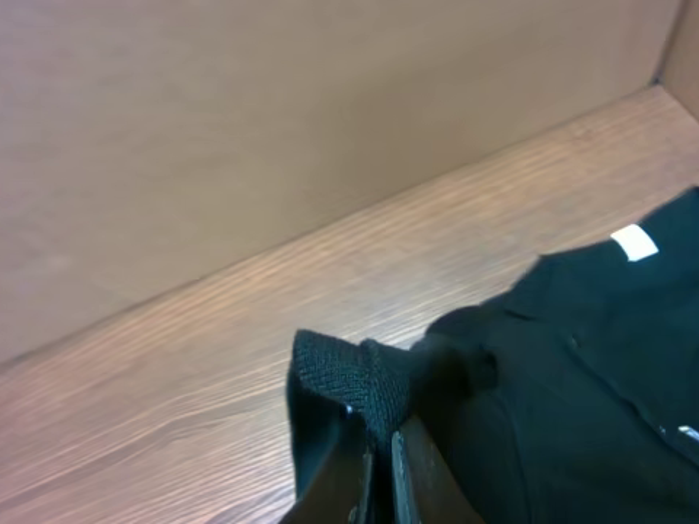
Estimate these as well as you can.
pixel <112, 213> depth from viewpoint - 43.8 cm
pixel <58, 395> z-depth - 55.8 cm
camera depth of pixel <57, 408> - 55.1 cm
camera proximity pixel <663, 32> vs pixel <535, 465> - Pixel <535, 465>
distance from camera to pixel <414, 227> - 52.8 cm
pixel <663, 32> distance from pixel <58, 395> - 76.6 cm
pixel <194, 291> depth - 57.1 cm
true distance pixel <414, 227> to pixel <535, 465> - 26.7 cm
